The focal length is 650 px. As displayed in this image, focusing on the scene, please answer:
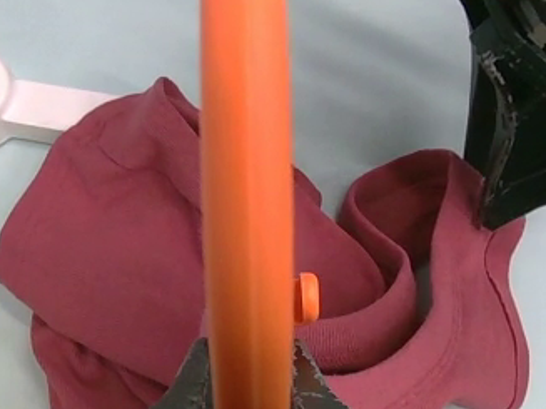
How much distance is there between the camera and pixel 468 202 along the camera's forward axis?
1.159ft

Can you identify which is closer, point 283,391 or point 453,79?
point 283,391

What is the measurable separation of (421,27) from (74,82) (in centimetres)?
22.4

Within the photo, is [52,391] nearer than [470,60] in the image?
Yes

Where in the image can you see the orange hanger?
(247,122)

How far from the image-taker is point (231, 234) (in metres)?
0.071

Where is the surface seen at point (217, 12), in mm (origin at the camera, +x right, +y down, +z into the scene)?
(-6, -19, 69)

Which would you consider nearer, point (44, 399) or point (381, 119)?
point (44, 399)

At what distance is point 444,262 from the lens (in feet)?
1.079

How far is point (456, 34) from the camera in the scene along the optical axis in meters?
0.437

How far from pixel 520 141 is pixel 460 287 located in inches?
3.07

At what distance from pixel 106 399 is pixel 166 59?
0.703 ft

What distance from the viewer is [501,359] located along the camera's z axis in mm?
330

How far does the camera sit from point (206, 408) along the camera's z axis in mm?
98

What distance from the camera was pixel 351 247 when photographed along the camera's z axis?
1.169 feet

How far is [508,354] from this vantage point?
33.4 cm

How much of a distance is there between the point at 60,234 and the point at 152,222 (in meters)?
0.048

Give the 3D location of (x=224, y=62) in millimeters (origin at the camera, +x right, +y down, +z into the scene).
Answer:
(-5, -14, 68)
